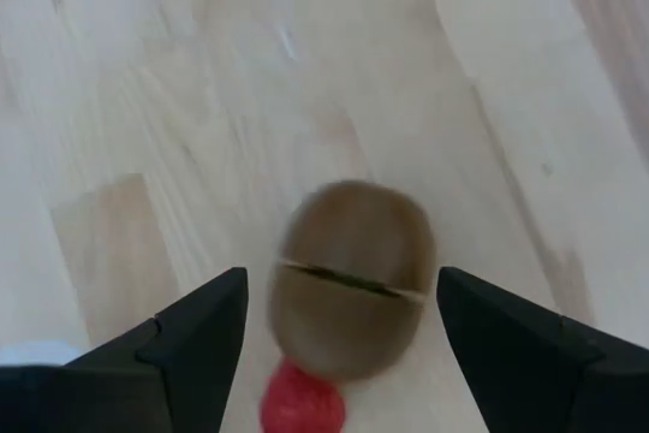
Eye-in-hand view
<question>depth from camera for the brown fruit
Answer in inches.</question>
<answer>Along the camera's viewing axis, the brown fruit is 4.4 inches out.</answer>
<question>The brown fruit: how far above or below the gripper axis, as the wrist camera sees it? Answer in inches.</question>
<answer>The gripper's vertical error to the brown fruit, expressed in its own frame, is 0.5 inches up.</answer>
